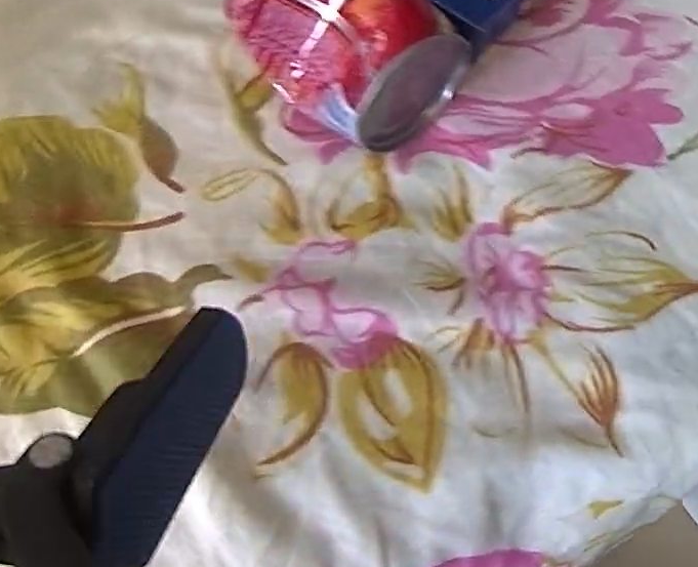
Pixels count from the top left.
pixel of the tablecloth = (52,27)
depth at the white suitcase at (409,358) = No white suitcase visible.
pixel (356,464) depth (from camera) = 0.195 m.
